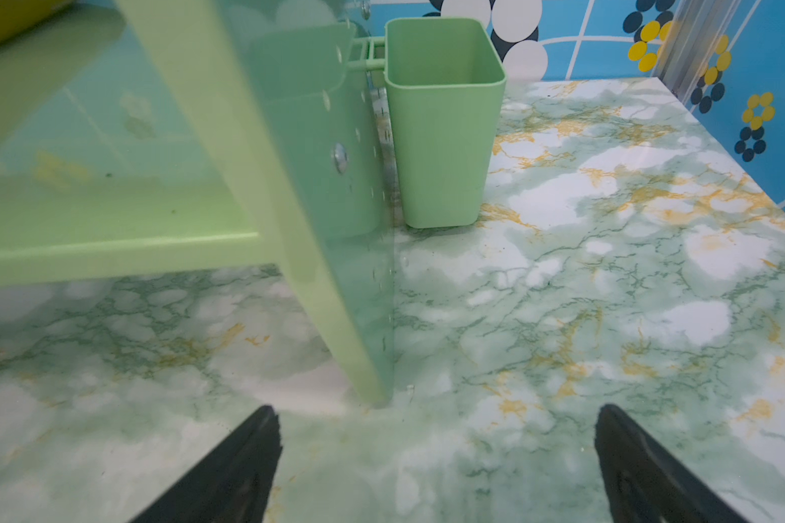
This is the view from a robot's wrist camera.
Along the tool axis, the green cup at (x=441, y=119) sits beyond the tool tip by 0.116 meters.
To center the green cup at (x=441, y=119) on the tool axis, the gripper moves 0.005 meters right and 0.057 meters up.
